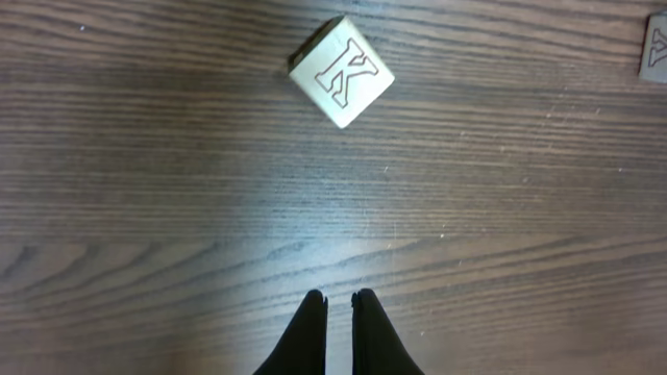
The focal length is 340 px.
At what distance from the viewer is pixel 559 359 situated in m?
0.277

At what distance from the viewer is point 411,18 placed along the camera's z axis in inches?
5.88

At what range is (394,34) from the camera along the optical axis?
0.151m

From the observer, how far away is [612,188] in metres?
0.205

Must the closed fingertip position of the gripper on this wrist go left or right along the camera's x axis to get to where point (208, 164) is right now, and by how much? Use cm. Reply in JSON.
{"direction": "left", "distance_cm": 6.1}

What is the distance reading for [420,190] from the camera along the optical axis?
0.189 meters

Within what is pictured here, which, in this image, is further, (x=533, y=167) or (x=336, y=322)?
(x=336, y=322)

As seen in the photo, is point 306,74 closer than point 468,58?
Yes

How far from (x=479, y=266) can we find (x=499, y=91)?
0.112 m

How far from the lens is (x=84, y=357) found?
8.34 inches

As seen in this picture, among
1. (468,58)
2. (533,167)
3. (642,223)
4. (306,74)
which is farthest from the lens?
(642,223)

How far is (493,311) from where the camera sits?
0.792ft

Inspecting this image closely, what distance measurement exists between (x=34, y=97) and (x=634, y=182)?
12.63 inches

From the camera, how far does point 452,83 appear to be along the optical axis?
165 millimetres

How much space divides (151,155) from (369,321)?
137 millimetres

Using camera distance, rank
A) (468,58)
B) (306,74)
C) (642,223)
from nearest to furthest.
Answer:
1. (306,74)
2. (468,58)
3. (642,223)

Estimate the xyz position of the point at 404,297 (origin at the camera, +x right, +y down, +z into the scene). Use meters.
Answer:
(0.046, 0.072, 0.224)

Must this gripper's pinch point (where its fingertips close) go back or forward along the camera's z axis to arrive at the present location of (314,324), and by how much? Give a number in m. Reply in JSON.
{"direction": "back", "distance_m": 0.022}

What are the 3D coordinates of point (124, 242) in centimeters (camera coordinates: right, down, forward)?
(-11.3, 2.9, 18.0)

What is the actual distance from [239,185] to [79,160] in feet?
0.244

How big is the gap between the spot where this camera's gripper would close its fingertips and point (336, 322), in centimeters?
14.2

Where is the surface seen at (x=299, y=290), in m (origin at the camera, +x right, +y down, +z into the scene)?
(-0.022, 0.063, 0.210)

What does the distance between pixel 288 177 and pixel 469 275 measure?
5.41 inches

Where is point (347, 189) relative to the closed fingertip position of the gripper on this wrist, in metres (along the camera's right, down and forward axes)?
(0.008, -0.033, 0.087)

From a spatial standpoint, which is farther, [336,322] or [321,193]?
[336,322]

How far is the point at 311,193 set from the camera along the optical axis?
0.181m

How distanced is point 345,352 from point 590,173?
196mm
